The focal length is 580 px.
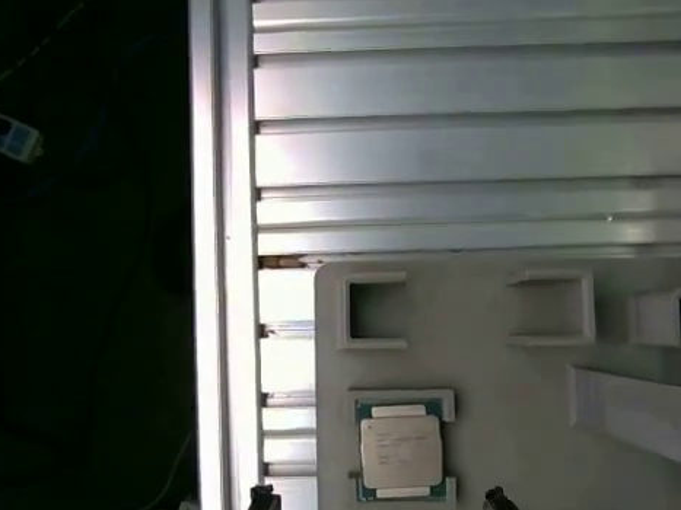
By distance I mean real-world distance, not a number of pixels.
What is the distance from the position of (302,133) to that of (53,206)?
3.248 feet

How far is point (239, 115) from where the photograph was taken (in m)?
0.34

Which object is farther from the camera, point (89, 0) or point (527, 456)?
point (89, 0)

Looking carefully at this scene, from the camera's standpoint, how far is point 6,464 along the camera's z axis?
43.67 inches

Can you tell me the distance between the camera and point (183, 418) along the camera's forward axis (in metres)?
1.12

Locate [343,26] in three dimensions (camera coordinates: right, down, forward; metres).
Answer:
(0.002, -0.134, 0.352)

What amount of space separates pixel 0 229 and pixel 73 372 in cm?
32.6

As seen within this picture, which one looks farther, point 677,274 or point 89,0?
point 89,0

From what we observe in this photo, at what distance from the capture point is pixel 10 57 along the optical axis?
3.922ft

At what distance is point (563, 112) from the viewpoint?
1.132ft

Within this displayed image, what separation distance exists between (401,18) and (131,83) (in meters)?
0.98

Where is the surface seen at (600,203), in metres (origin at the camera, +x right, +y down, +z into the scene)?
(0.150, -0.029, 0.339)

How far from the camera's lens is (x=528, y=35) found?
35.0cm

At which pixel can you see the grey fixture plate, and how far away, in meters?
(506, 421), 0.318 meters

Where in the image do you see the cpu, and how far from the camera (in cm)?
[401,455], 30.2 cm

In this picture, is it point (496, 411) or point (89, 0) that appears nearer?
point (496, 411)

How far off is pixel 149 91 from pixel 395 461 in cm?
107.5

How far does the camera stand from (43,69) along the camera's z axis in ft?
3.91

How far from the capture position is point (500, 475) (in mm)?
315
